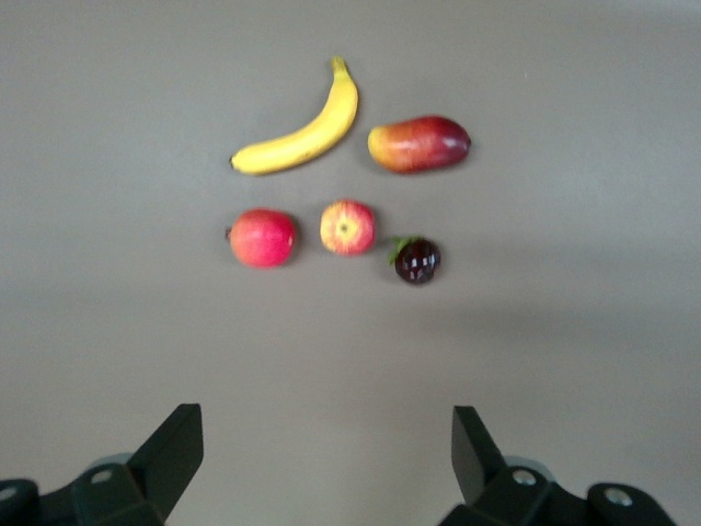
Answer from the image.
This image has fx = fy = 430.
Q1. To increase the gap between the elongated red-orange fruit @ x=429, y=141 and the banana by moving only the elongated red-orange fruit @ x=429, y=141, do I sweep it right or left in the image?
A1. right

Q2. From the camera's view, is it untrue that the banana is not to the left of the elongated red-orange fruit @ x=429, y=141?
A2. yes

